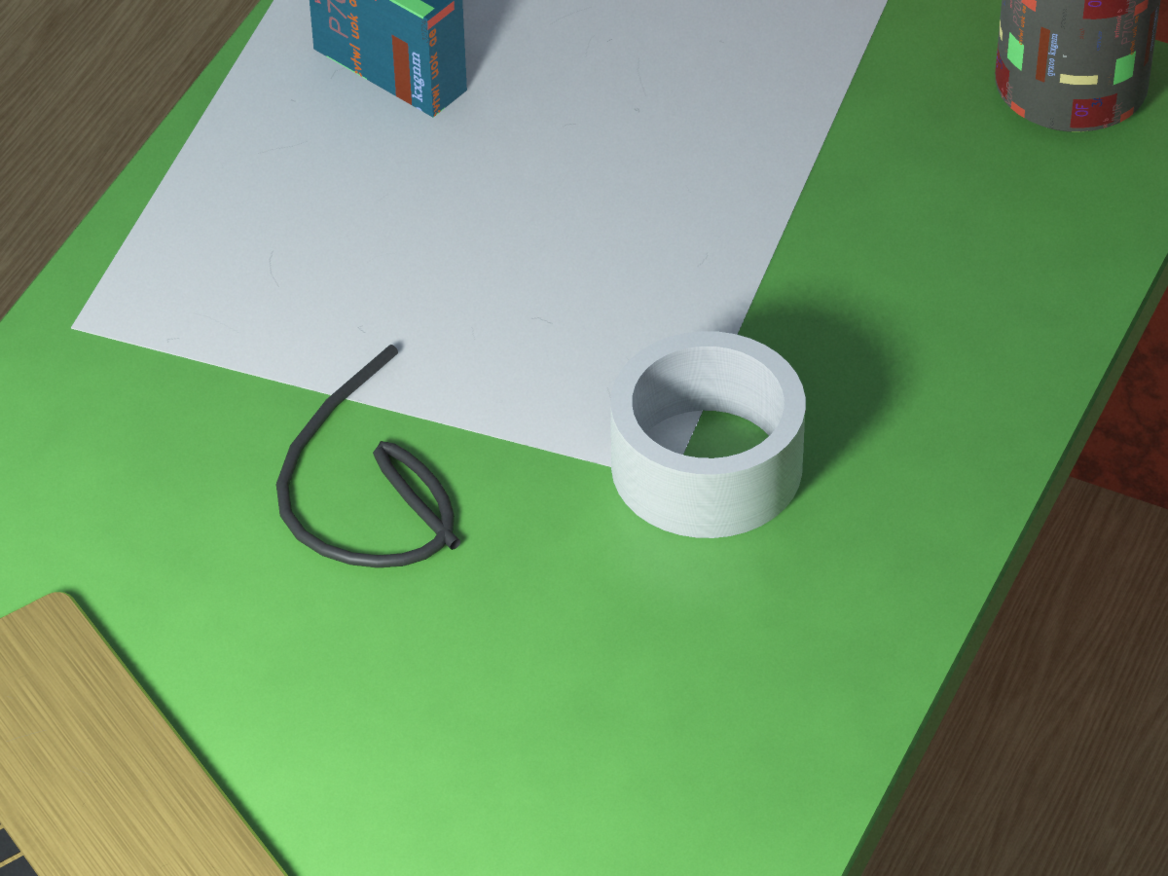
<question>Guess how far point x=958, y=320 is from the lens. Measure in metres. A rough figure will do. Use a full sentence.</question>
<answer>Seen from the camera, point x=958, y=320 lies at a depth of 1.9 meters.</answer>
<question>Is point x=347, y=580 nearer than 3.3 meters to the camera or not? Reply YES or NO.</question>
<answer>YES</answer>
<question>Kindly provide the distance between point x=153, y=38 and point x=14, y=690. Measure in metres. A rough figure will do. Use a full sentence.</question>
<answer>Going straight from point x=153, y=38 to point x=14, y=690 covers 1.6 meters.</answer>
